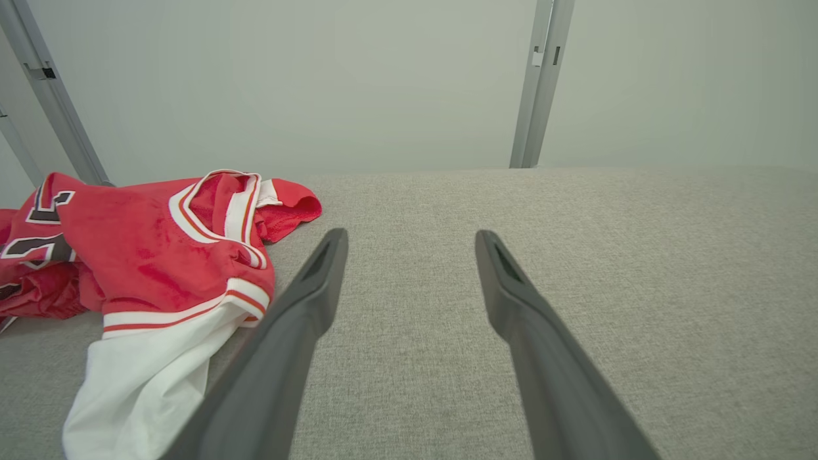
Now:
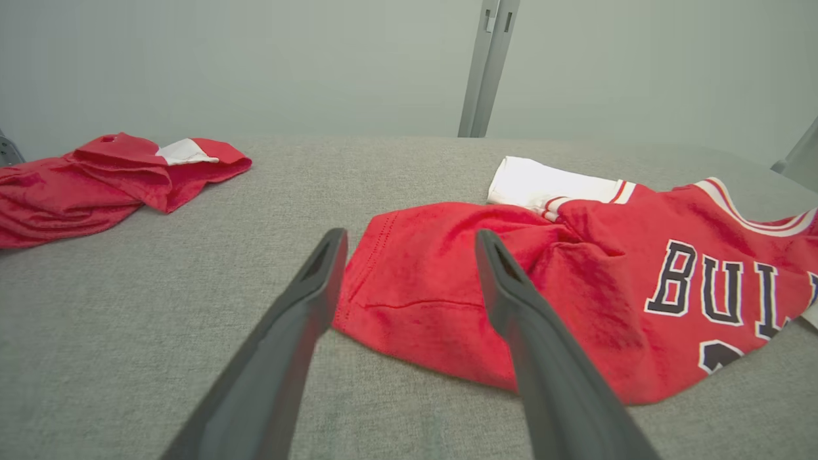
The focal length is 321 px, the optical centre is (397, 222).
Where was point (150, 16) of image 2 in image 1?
[234, 76]
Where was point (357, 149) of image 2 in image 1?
[424, 185]
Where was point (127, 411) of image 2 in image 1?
hidden
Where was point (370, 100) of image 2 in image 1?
[424, 137]
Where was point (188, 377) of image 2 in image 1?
[312, 390]
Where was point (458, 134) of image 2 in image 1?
[510, 164]
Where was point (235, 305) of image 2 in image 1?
[342, 328]
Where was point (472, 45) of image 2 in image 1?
[521, 80]
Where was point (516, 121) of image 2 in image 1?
[568, 148]
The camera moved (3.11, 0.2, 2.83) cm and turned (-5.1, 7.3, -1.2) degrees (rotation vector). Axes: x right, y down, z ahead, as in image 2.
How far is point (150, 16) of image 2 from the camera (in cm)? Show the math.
Match in image 1: (234, 76)
Lens distortion: too large to triangulate
Depth ~ 54.3 cm
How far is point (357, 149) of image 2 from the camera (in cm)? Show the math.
Match in image 1: (424, 185)
Lens distortion: small
Without the rotation = (424, 185) rotated by (5.1, -7.3, 1.2) degrees = (384, 156)
Disparity in x = 384 - 357 = 27 px
Pixels from centre = 384 - 397 = -13 px
Depth = (focal length * move right - pixels from centre * move ahead) / disparity = (321 * 3.11 - (-13) * 2.83) / 27 = (998.31 - (-36.79)) / 27 = 1035.1 / 27 = 38.3 cm
